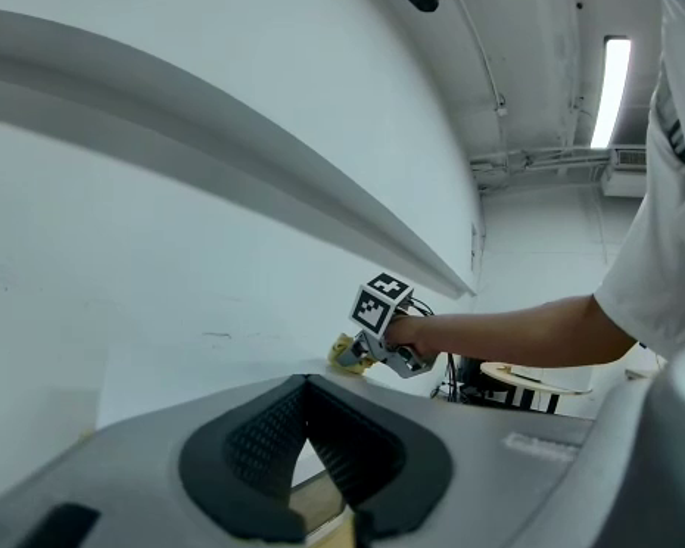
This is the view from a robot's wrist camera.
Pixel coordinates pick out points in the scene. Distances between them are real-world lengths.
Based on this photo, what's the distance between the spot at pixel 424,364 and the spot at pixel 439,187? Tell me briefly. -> Around 135.7 centimetres, point to point.
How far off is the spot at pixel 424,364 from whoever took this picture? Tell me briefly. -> Estimated at 33.4 centimetres.
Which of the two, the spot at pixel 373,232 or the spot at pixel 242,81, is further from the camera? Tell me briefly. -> The spot at pixel 373,232, I'd say.
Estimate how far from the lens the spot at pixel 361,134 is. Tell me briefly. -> The depth is 67.4 centimetres.
